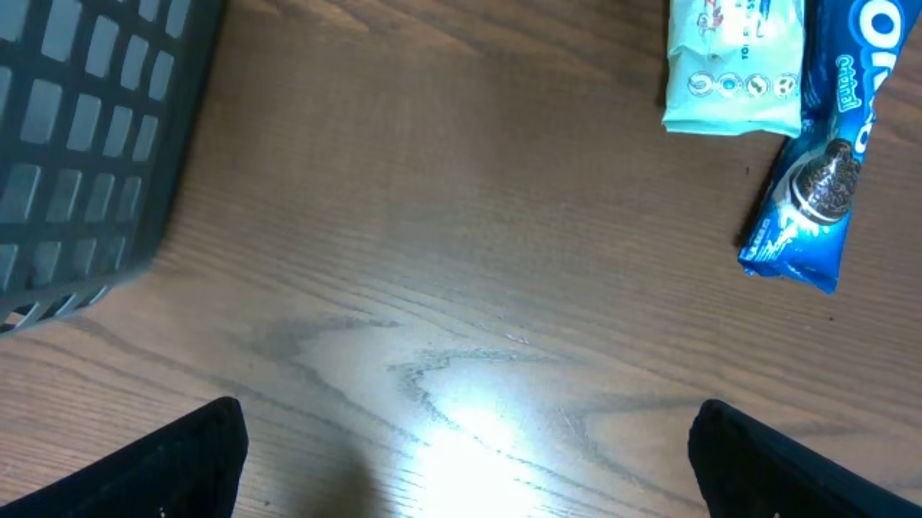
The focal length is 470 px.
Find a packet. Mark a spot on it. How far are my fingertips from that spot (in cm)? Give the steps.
Where the fingertips would meet: pixel (458, 425), depth ≈ 9.5 cm
Packet: pixel (735, 55), depth ≈ 25.8 cm
Forward = object depth − fingertip depth = 25.8 − 9.5 = 16.3 cm
Right of the fingertips ≈ 15.3 cm
Down from the fingertips ≈ -14.8 cm
Distance = √(forward² + right² + down²) = √(16.3² + 15.3² + (-14.8)²) = 26.8 cm
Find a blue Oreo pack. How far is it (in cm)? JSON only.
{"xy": [859, 29], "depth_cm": 24.4}
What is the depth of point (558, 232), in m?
0.304
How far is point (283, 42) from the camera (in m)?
0.304
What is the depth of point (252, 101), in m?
0.307
